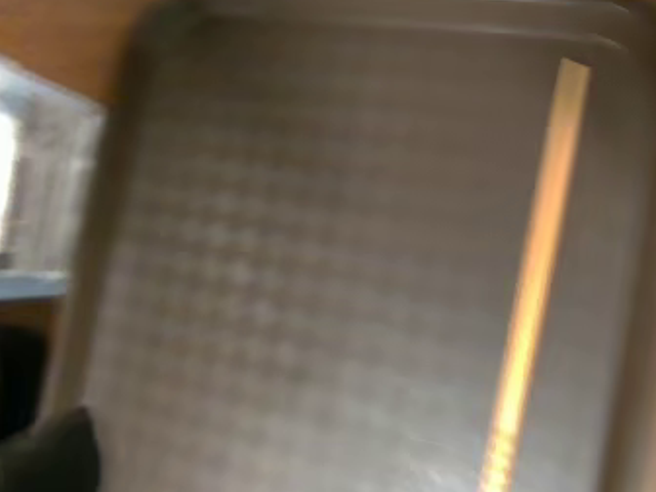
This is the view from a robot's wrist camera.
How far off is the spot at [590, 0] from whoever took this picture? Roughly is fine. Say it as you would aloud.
Twenty-seven centimetres.

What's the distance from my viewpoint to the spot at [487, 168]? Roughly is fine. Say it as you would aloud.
Twenty-nine centimetres.

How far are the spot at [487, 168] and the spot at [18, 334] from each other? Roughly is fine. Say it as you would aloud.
Twenty-nine centimetres.

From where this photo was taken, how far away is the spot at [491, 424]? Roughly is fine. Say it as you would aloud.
Twenty-eight centimetres.

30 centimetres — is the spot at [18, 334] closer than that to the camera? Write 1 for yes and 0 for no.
0

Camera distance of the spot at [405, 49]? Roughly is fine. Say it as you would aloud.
Thirty-one centimetres.

